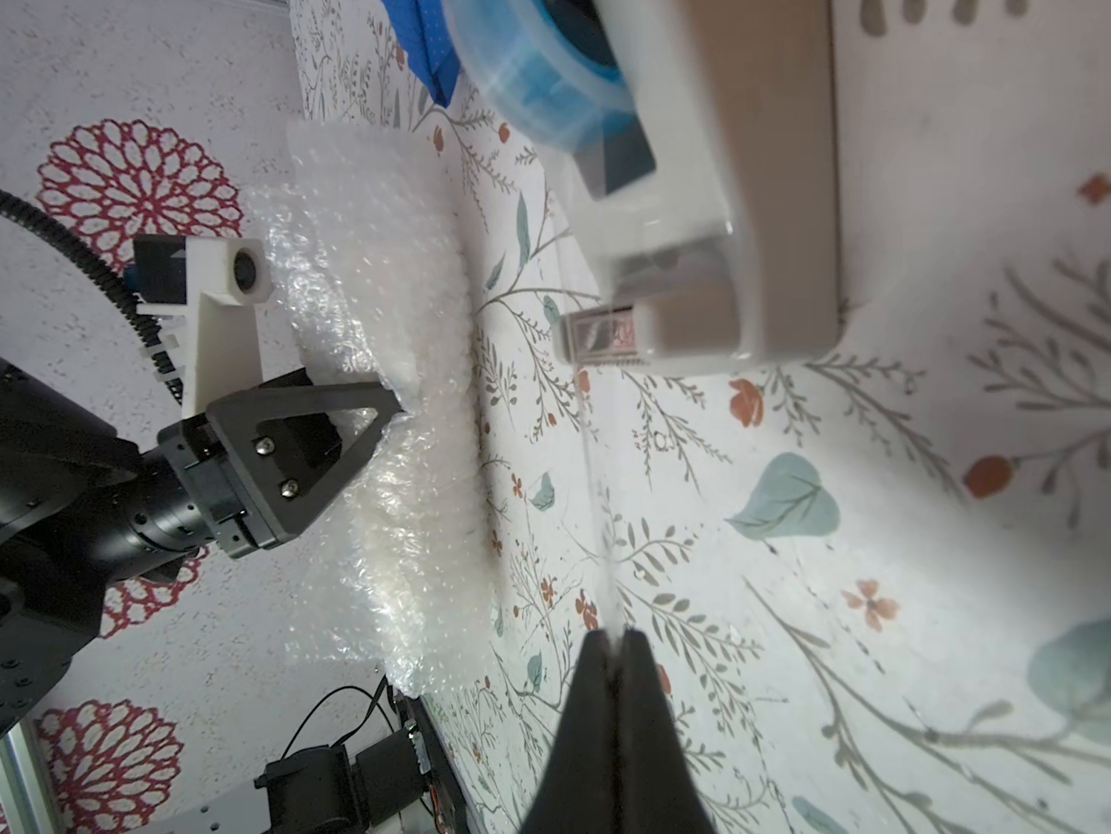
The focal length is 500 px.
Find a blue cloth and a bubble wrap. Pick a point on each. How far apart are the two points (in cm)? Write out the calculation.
Blue cloth: pixel (426, 47), depth ≈ 21.2 cm
Bubble wrap: pixel (362, 243), depth ≈ 20.7 cm
Gap across the image ≈ 8.3 cm
Depth gap = 21.2 − 20.7 = 0.5 cm
Distance = √(gap across the image² + depth gap²) = √(8.3² + 0.5²) = 8.3 cm
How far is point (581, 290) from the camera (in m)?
0.18
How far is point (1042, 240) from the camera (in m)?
0.08
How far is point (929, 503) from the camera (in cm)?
9.7
